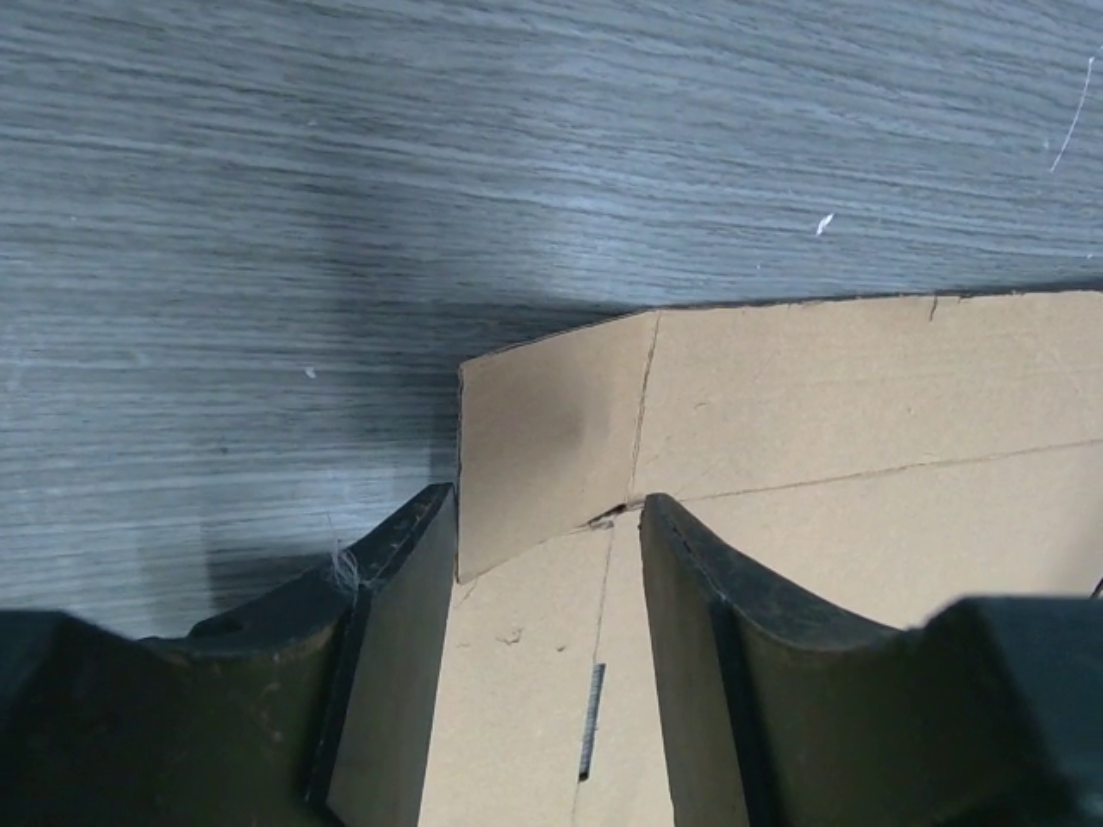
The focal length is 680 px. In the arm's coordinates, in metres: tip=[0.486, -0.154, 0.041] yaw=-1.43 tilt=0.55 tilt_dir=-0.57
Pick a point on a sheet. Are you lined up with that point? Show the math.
Sheet: pixel (828, 433)
Where the gripper would land: (511, 449)
Error right in the picture ~ 0.102 m
Error up in the picture ~ -0.014 m, after correcting for the viewing angle (in raw pixels, the point is above the landing spot)
Picture right, in the arm's axes = (cos(yaw), sin(yaw)) = (cos(-1.43), sin(-1.43)) = (0.140, -0.990)
Picture up, in the arm's axes = (-sin(yaw), cos(yaw)) = (0.990, 0.140)
Move = error right * picture right + error up * picture up = 0.102 * (0.140, -0.990) + (-0.014) * (0.990, 0.140) = (0.000, -0.103) m
Target = tip + move = (0.486, -0.154) + (0.000, -0.103) = (0.486, -0.257) m
Length of the move = sqrt(0.000**2 + (-0.103)**2) = 0.103 m
Lined up (within 0.02 m)? 0.103 >= 0.02, so no
